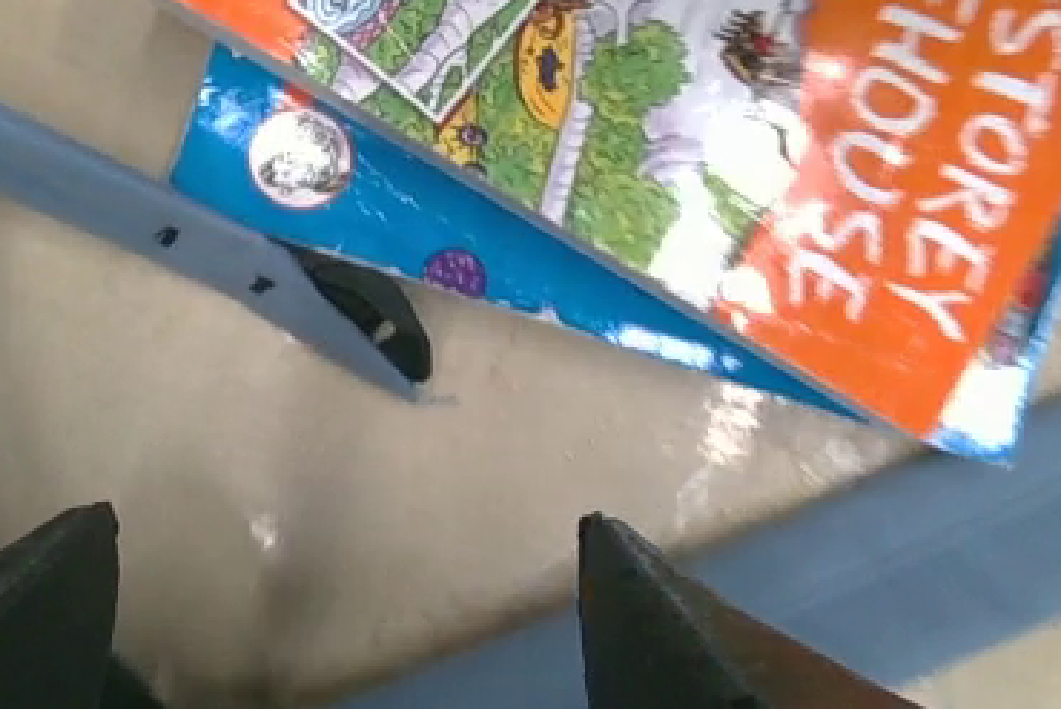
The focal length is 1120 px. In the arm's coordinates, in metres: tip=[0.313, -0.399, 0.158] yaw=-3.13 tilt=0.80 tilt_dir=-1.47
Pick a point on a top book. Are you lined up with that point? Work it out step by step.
Top book: pixel (818, 96)
Where the gripper would land if it went straight down: (412, 433)
Gap right in the image ≈ 0.084 m
Gap up in the image ≈ 0.073 m
Image right, in the arm's axes = (cos(yaw), sin(yaw)) = (cos(-3.13), sin(-3.13)) = (-1.000, -0.012)
Image up, in the arm's axes = (-sin(yaw), cos(yaw)) = (0.012, -1.000)
Move = gap right × image right + gap up × image up = 0.084 × (-1.000, -0.012) + 0.073 × (0.012, -1.000) = (-0.083, -0.074) m
New position = tip + move = (0.313, -0.399) + (-0.083, -0.074) = (0.230, -0.473) m
Length of the move = √((-0.083)² + (-0.074)²) = 0.111 m
Lined up (within 0.02 m)? 0.111 ≥ 0.02, so no
